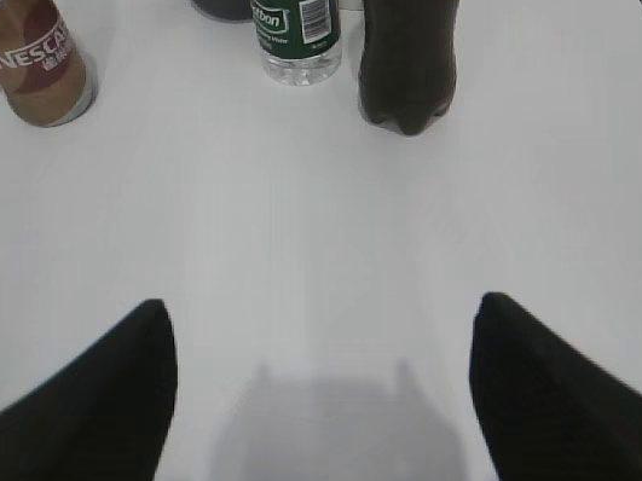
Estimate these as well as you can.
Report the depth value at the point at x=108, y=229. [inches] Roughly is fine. about 13 inches
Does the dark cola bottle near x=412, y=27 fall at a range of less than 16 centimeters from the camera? no
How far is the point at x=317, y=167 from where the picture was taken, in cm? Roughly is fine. about 34 centimeters
